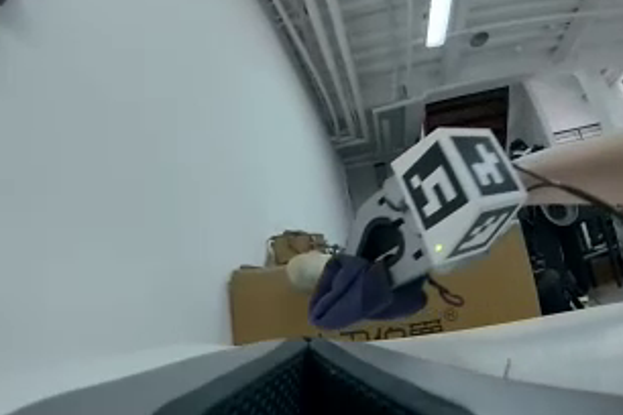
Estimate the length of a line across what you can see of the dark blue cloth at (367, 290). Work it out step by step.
Real size ≈ 5.6 cm
Edge pixels: (367, 261), (367, 318)
Size in pixels = 318 − 261 = 57 px
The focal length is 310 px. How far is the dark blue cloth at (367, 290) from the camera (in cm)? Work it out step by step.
Distance from the camera = focal length × real size ÷ size in pixels = 310 × 5.6 ÷ 57 = 30.5 cm
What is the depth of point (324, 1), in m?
1.919
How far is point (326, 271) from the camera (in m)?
0.310
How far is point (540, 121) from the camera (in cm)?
266.2
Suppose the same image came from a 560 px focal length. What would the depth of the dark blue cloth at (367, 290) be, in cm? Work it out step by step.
Distance from the camera = focal length × real size ÷ size in pixels = 560 × 5.6 ÷ 57 = 55.0 cm
